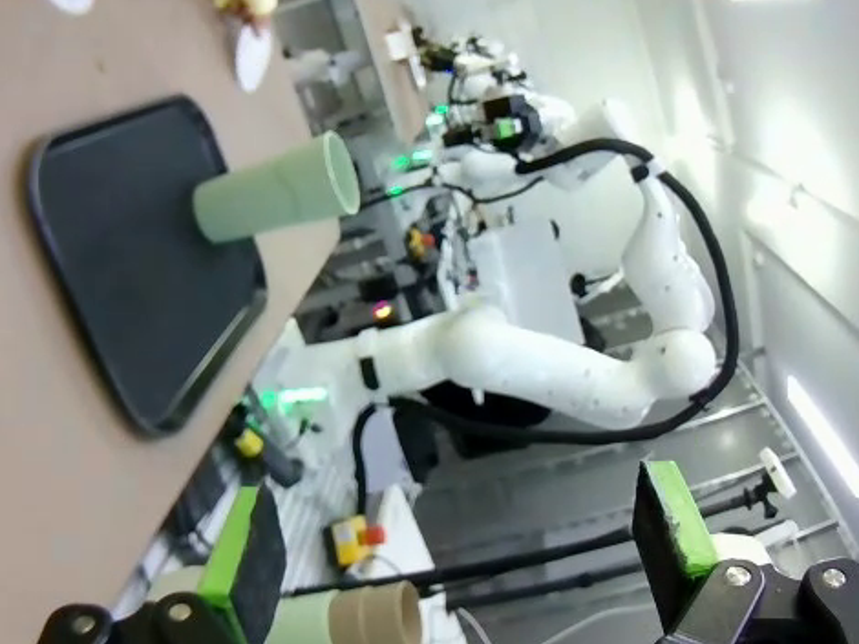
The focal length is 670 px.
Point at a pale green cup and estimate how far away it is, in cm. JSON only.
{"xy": [306, 185], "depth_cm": 64.4}
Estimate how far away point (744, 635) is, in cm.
8.5
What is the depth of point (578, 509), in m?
3.697
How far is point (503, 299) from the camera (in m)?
2.562
